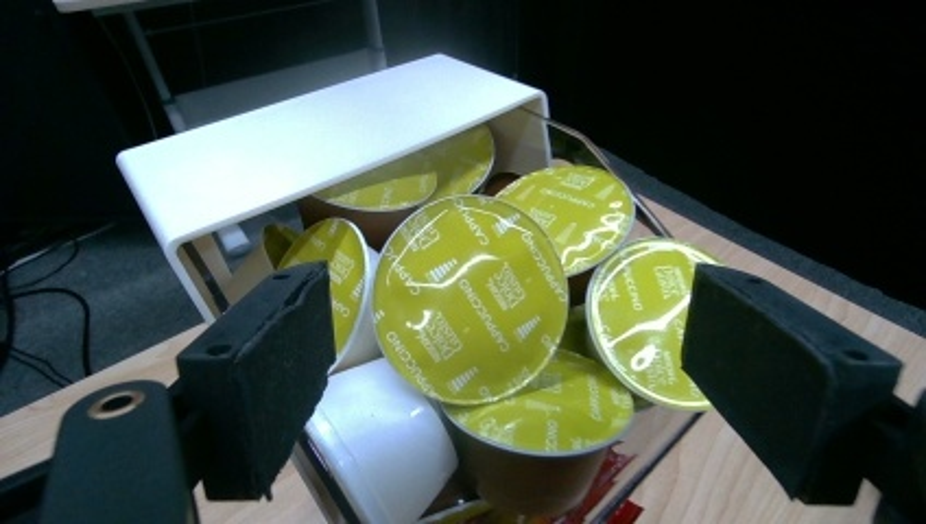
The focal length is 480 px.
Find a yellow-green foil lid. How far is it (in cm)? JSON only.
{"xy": [638, 300], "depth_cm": 14.0}
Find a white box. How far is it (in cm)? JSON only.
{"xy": [212, 175], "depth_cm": 14.0}
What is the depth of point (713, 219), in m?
1.285
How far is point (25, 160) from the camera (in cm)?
130.5
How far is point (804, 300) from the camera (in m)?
0.432
